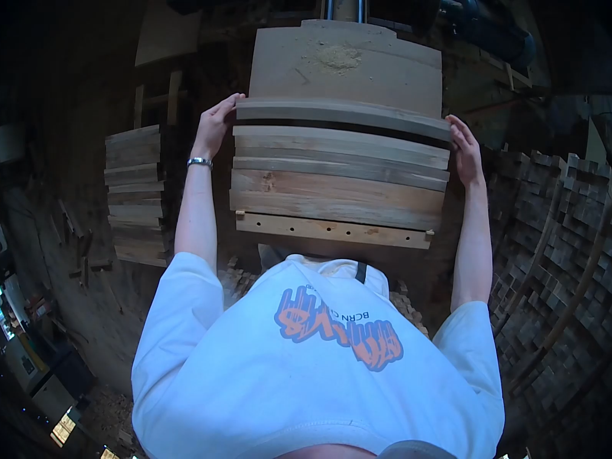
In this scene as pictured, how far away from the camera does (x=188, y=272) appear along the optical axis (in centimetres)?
31.5

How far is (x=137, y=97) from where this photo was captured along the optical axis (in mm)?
1003

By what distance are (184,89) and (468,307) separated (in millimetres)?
1478

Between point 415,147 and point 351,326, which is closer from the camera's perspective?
point 351,326

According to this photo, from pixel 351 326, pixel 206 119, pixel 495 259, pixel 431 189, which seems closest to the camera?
pixel 351 326

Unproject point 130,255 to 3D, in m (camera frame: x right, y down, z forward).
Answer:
(-0.985, 0.141, 1.047)

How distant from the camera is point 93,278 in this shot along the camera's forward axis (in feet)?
5.336

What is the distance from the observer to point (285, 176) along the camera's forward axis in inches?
18.73

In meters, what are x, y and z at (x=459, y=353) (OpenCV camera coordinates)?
(0.208, 0.168, 0.235)

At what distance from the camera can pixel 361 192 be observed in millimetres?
471

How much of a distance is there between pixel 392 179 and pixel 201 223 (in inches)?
14.89

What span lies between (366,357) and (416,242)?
12.80 inches

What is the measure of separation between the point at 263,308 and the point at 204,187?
9.41 inches

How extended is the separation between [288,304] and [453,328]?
260 mm

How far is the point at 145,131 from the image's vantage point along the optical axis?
0.879 metres

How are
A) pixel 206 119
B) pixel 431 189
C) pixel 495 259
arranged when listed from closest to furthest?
1. pixel 206 119
2. pixel 431 189
3. pixel 495 259

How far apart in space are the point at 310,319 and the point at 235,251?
1.248 metres

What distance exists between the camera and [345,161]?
0.454 meters

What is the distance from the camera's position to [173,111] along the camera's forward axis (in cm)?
102.9

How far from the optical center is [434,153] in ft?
1.392

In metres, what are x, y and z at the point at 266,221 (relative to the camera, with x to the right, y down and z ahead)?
(-0.086, -0.018, 0.510)

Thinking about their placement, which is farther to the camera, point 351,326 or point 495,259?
point 495,259

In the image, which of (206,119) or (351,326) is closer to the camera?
(351,326)
